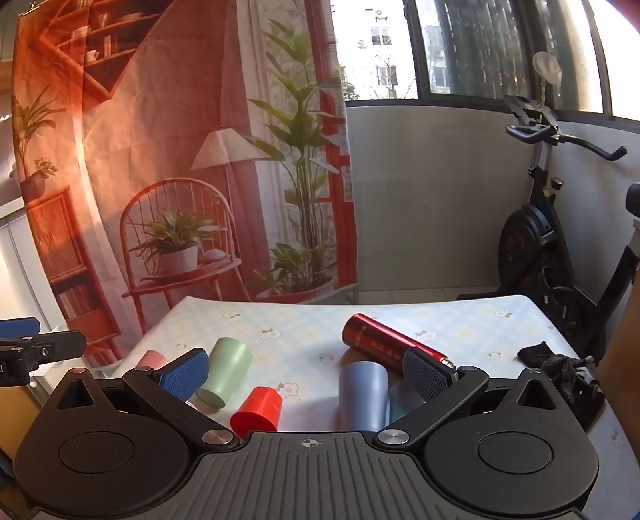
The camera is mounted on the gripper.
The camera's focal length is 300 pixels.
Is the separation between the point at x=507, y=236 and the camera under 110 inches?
Yes
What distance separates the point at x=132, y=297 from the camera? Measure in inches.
35.8 inches
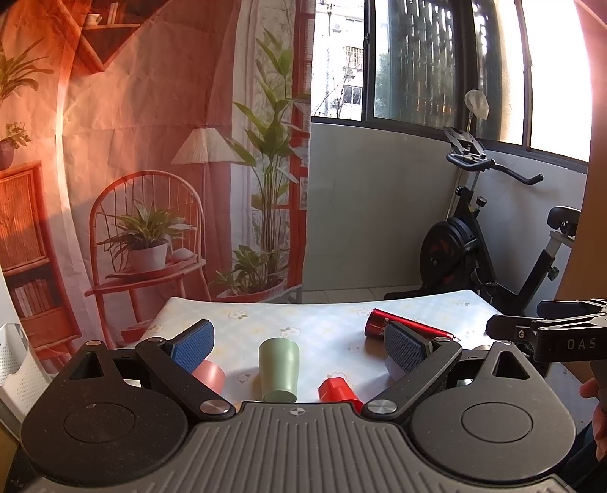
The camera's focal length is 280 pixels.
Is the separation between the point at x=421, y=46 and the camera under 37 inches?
No
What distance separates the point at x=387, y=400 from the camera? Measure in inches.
2.5 inches
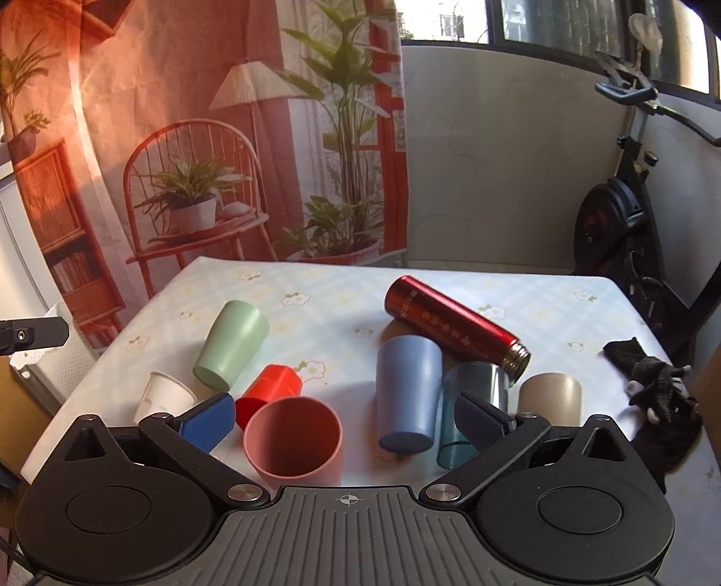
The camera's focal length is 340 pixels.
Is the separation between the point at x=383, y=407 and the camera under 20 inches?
Yes
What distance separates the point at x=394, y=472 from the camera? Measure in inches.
11.3 inches
